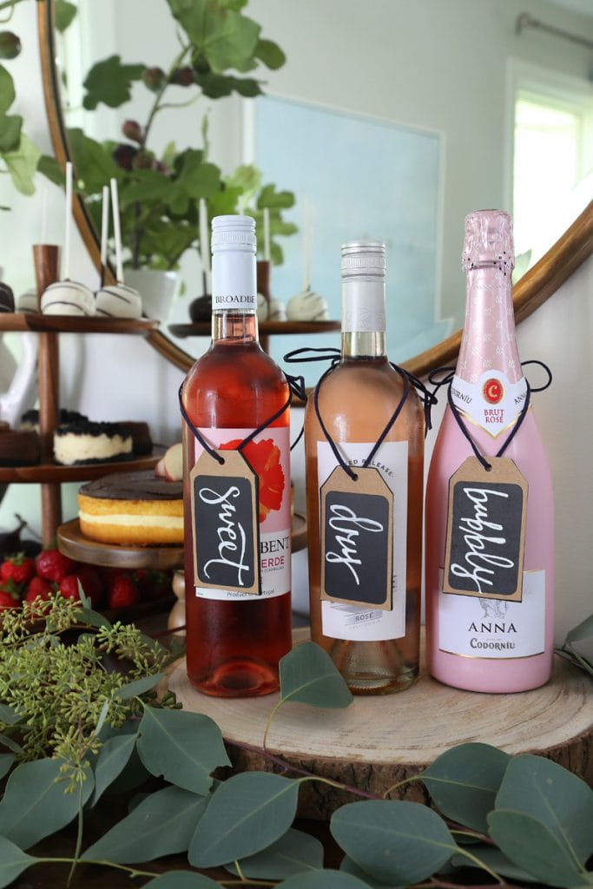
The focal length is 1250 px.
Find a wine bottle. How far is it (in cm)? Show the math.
Position in the image: (489, 494)
Edge pixels: (489, 214), (489, 690)
Size in the image = 690 - 214 = 476 px
True size ≈ 30.9 cm
Distance from the camera = focal length * true size / size in the image = 1250 * 30.9 / 476 = 81.1 cm
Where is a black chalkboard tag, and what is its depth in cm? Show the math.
Position in the image: (358, 540)
Edge pixels: (356, 469), (363, 607)
Size in the image = sqrt((363 - 356)^2 + (607 - 469)^2) = 138 px
True size ≈ 9.0 cm
Distance from the camera = focal length * true size / size in the image = 1250 * 9.0 / 138 = 81.5 cm
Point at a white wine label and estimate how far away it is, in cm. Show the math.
Position in the image: (398, 484)
Edge pixels: (369, 641), (372, 442)
Size in the image = sqrt((372 - 369)^2 + (641 - 442)^2) = 199 px
True size ≈ 13.0 cm
Distance from the camera = focal length * true size / size in the image = 1250 * 13.0 / 199 = 81.7 cm
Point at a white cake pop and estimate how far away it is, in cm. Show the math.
Position in the image: (66, 287)
Edge pixels: (68, 161), (68, 313)
Size in the image = 313 - 161 = 152 px
True size ≈ 13.8 cm
Distance from the camera = focal length * true size / size in the image = 1250 * 13.8 / 152 = 113.5 cm
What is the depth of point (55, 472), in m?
1.100
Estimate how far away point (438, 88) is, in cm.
95.8
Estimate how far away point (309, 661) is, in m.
0.749
